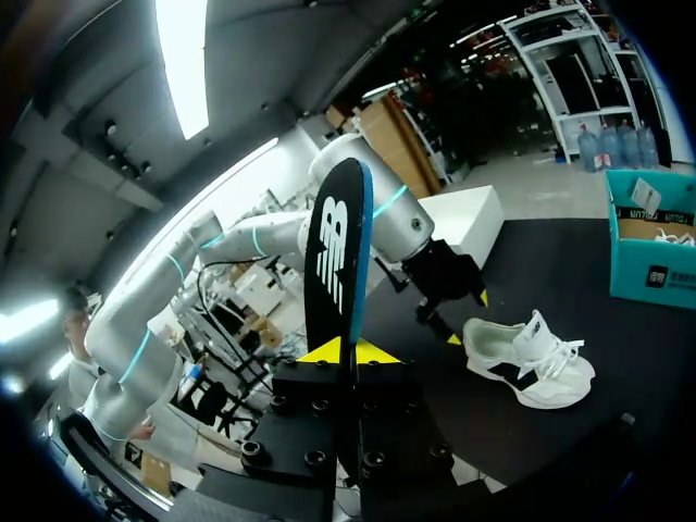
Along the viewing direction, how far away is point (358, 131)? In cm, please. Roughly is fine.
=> 419 cm
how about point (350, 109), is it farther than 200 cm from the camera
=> yes
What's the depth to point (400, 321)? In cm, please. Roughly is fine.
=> 67 cm
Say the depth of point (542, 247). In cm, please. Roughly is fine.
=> 49 cm
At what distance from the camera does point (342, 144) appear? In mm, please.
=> 291 mm
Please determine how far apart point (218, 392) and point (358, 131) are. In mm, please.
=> 4796 mm
